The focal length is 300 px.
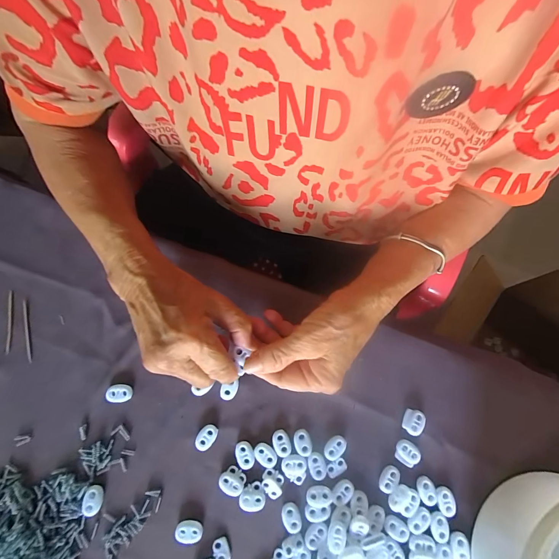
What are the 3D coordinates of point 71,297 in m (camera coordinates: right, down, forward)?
(-0.210, 0.019, 0.300)

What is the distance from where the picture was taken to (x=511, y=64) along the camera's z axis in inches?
6.52

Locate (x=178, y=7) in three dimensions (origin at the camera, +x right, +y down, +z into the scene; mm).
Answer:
(-57, -154, 168)

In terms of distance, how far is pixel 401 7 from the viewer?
0.475ft

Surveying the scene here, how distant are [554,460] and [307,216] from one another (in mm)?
320

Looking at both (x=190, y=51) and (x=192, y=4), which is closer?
(x=192, y=4)

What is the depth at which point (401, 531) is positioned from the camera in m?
0.256

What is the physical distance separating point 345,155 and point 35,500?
38.6 cm

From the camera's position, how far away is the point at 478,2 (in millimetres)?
147

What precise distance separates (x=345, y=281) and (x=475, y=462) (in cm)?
29.4

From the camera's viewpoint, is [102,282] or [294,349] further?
[102,282]

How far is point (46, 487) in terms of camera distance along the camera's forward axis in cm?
25.7

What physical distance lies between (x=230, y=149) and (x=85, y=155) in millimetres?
127

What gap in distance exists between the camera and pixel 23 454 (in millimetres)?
264

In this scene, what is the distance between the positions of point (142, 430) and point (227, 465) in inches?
3.29

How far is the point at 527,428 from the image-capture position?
0.916 ft

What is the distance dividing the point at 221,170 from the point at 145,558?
1.117ft

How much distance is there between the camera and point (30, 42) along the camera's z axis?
19.7 centimetres

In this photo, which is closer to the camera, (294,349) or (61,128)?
(294,349)

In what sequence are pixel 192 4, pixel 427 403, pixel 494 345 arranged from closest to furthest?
1. pixel 192 4
2. pixel 427 403
3. pixel 494 345

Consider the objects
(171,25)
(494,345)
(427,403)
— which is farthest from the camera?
(494,345)

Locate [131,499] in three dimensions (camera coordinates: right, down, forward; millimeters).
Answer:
(-129, 192, 259)

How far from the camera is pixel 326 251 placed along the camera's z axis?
20.56 inches
